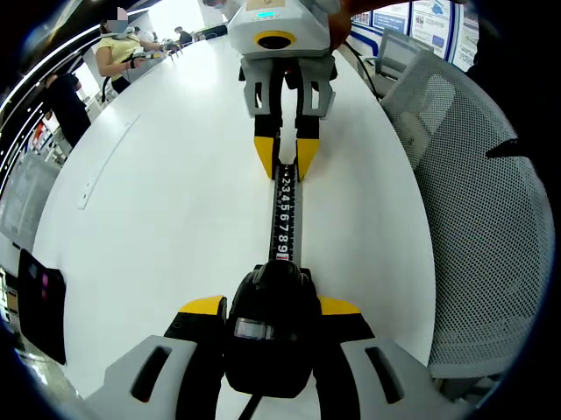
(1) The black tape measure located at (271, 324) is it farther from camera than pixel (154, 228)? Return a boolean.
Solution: False
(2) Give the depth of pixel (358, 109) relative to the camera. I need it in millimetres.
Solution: Somewhere near 260 mm.
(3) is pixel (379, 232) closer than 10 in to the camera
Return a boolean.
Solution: True
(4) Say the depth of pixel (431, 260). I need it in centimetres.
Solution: The camera is 14.9 cm from pixel (431, 260).
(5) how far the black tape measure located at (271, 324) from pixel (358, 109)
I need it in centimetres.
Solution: 32.7 cm or so.
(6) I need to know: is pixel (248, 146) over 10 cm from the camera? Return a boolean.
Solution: True
